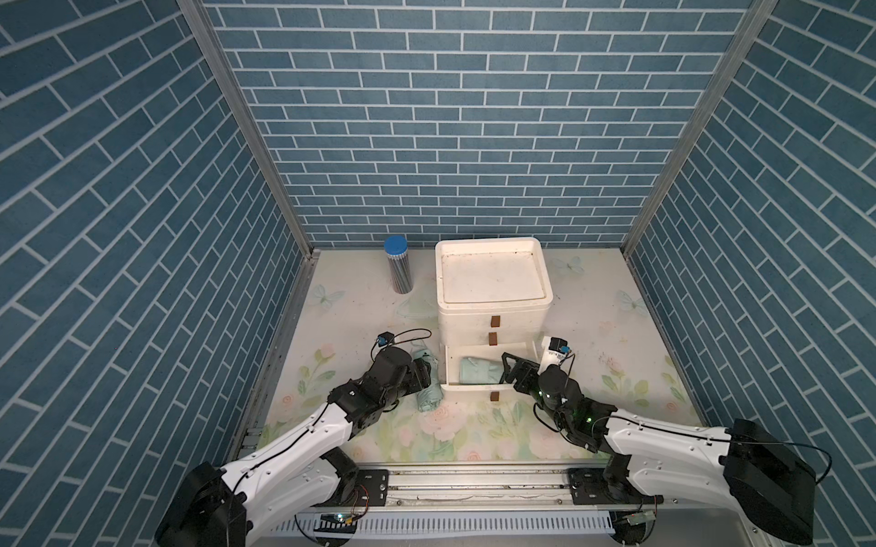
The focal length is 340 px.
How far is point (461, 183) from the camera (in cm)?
106.2
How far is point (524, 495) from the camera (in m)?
0.748
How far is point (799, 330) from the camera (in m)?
0.649
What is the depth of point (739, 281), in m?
0.784
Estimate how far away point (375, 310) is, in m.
1.068
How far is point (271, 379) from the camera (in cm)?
93.7
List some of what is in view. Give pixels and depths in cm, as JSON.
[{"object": "metal base rail", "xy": [412, 488], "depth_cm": 76.7}, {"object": "white slotted cable duct", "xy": [563, 523], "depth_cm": 71.6}, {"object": "blue lid pencil tube", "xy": [395, 247], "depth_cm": 96.1}]
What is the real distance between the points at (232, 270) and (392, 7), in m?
0.720
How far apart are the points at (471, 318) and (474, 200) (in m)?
0.467
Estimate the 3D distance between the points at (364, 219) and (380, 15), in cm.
59.9
